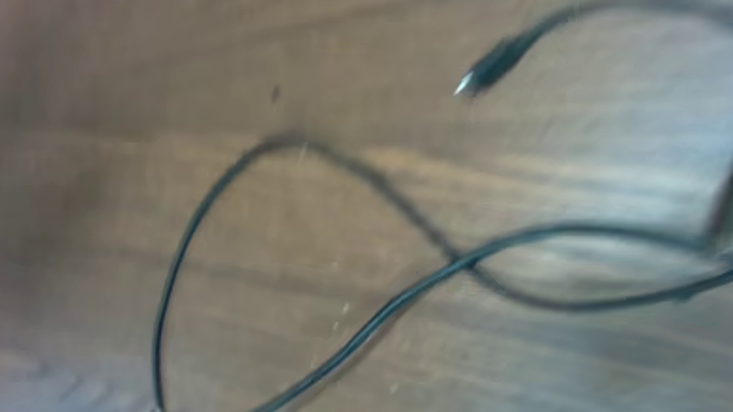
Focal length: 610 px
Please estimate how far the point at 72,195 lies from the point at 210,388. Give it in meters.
0.170m
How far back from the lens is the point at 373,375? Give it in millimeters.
312mm
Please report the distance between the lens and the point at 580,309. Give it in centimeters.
25.8cm
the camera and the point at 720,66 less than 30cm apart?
Yes
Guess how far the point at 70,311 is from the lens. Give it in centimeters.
43.6cm
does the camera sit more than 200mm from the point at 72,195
Yes
